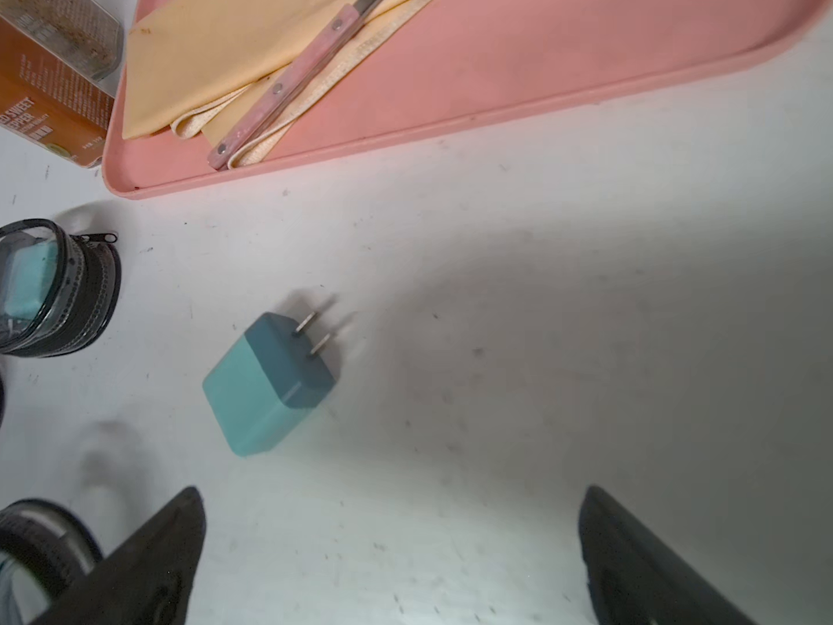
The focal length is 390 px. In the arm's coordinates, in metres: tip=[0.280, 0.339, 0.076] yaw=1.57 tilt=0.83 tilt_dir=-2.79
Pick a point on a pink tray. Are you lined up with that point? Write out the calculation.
Pink tray: at (566, 24)
Spot straight below the gripper: (452, 471)
Gap right in the image ≈ 0.062 m
Gap up in the image ≈ 0.181 m
Image right, in the arm's axes = (cos(yaw), sin(yaw)) = (cos(1.57), sin(1.57)) = (0.001, 1.000)
Image up, in the arm's axes = (-sin(yaw), cos(yaw)) = (-1.000, 0.001)
Move = gap right × image right + gap up × image up = 0.062 × (0.001, 1.000) + 0.181 × (-1.000, 0.001) = (-0.181, 0.062) m
Target = tip + move = (0.280, 0.339) + (-0.181, 0.062) = (0.099, 0.401) m
Distance to move = √((-0.181)² + 0.062²) = 0.191 m
Lined up (within 0.02 m)? 0.191 ≥ 0.02, so no
